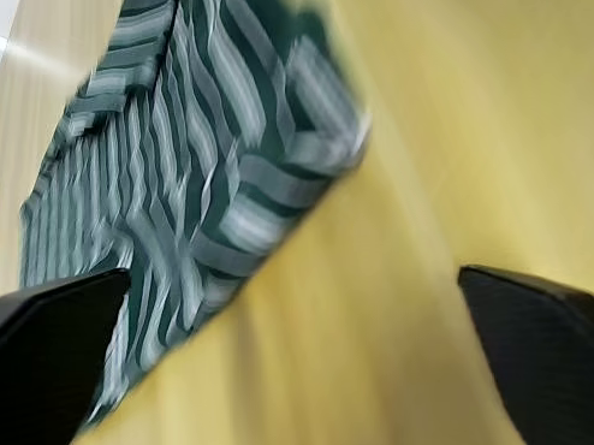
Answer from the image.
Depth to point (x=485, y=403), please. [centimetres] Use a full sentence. The range from the camera to point (x=485, y=403) is 9.5cm.
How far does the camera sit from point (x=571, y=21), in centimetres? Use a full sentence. Point (x=571, y=21) is at a depth of 9.9cm.
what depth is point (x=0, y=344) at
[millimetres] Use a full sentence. Looking through the camera, point (x=0, y=344) is about 53mm away.
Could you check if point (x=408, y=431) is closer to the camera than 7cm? no
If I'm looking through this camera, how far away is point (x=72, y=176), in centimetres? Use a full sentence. In this image, the depth of point (x=72, y=176) is roughly 32.5cm.
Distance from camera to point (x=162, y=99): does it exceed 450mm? no
